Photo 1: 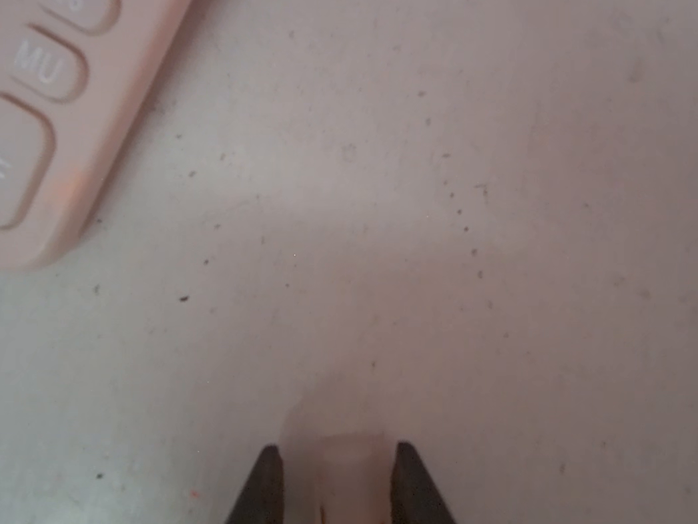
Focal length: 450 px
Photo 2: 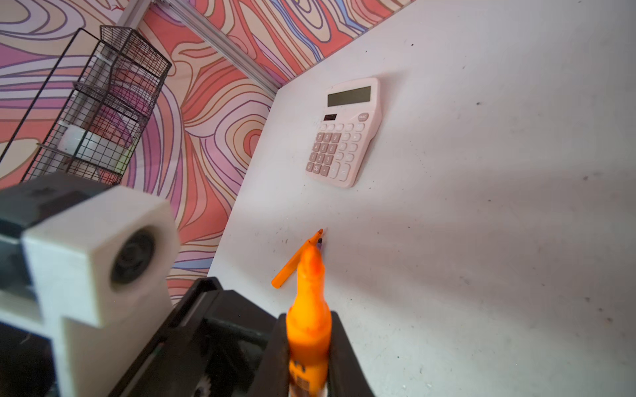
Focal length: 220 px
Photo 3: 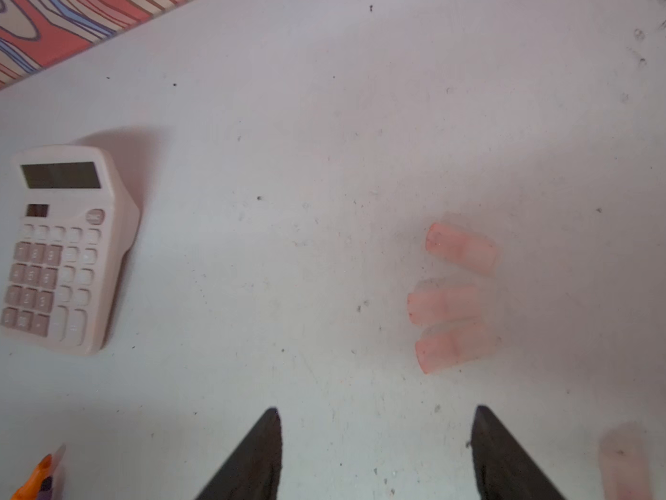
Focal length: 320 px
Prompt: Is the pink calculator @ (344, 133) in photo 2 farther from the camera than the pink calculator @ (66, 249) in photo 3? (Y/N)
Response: Y

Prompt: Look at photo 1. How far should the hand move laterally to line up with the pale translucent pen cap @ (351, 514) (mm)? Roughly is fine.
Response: right by 6

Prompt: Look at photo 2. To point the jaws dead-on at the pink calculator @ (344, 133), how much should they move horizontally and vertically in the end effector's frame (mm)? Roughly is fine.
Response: right by 63 and up by 17

